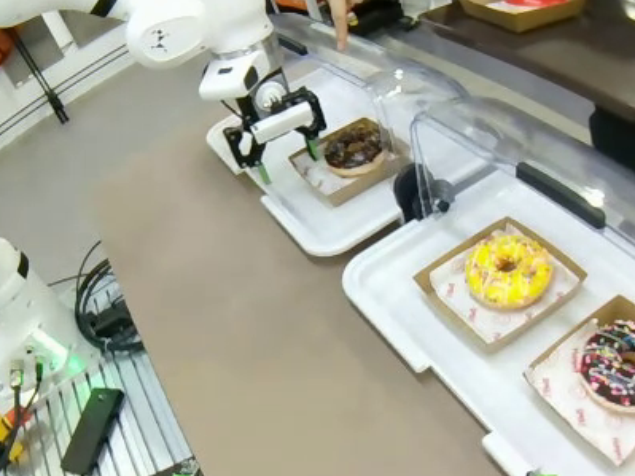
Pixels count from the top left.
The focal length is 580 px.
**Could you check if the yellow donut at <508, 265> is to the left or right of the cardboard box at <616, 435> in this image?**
left

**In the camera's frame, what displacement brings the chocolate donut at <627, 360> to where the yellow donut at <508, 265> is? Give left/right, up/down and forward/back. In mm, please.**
left: 82; up: 97; forward: 121

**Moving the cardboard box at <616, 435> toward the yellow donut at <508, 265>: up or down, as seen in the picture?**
up

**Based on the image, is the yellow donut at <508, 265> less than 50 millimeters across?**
Nope.

